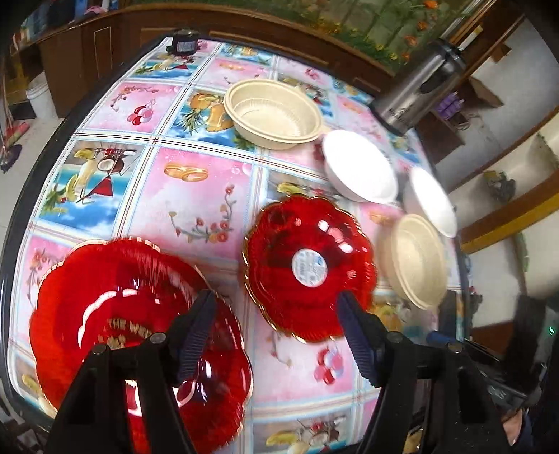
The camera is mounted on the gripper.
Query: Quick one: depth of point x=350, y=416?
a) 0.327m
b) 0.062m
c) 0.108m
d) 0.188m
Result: d
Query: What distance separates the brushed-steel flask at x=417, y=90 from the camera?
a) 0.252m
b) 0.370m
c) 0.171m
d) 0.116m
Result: b
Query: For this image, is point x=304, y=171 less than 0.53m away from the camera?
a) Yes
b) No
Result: a
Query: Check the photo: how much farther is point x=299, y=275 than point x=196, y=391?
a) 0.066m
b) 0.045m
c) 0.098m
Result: c
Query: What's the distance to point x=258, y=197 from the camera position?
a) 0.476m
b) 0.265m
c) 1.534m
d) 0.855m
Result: b
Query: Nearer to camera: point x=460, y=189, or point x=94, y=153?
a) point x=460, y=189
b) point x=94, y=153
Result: b
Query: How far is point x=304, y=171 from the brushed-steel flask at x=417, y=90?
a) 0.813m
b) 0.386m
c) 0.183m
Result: b
